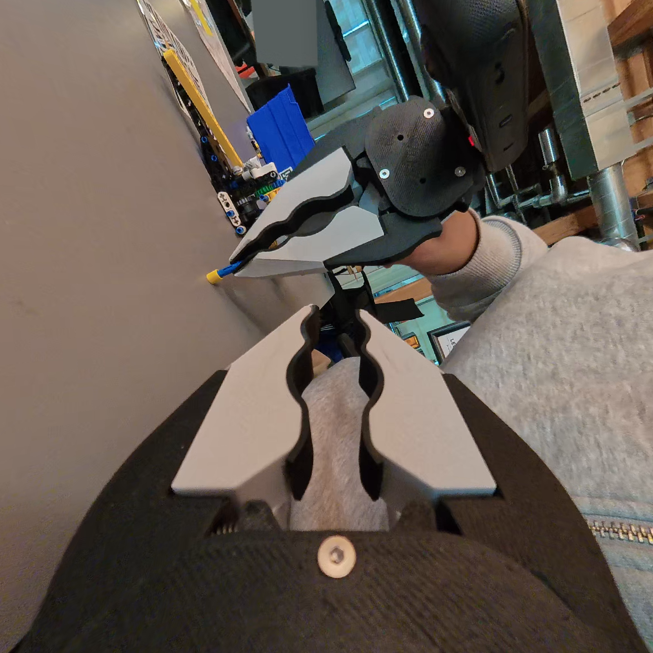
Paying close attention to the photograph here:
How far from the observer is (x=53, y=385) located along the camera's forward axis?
9.8 centimetres

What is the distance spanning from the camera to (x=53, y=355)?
10.2cm

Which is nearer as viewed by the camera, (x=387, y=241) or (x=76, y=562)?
(x=76, y=562)

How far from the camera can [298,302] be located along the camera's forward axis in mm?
429

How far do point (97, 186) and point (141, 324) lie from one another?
0.07m

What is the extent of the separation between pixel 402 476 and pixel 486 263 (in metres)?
0.23

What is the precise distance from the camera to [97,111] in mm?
184

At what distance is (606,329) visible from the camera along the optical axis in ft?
0.65

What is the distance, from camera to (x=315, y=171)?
20.3 centimetres

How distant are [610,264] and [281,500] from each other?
1.030 feet

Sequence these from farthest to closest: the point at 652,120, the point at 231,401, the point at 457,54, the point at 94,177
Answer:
the point at 652,120
the point at 94,177
the point at 457,54
the point at 231,401

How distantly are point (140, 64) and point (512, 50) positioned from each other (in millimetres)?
285

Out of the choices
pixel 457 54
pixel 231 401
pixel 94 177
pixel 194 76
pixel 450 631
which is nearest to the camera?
pixel 450 631

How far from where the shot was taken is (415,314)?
2.46m

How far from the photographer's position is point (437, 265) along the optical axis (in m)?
0.24

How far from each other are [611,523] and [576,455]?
34 millimetres

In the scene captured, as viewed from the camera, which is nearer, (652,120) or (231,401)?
(231,401)

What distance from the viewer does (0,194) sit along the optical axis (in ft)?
0.36

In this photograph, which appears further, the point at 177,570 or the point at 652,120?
the point at 652,120

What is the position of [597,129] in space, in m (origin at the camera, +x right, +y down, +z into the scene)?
(1.922, -1.383, 2.209)

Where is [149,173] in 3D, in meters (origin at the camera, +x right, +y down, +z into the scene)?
(-0.108, -0.093, 0.206)

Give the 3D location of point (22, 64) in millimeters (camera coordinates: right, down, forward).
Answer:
(-127, -109, 146)

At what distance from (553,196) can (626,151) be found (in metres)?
0.58
